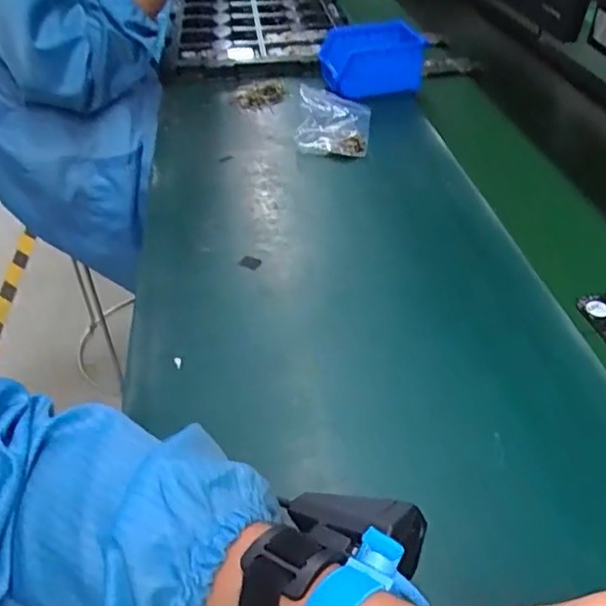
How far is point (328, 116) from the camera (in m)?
0.74
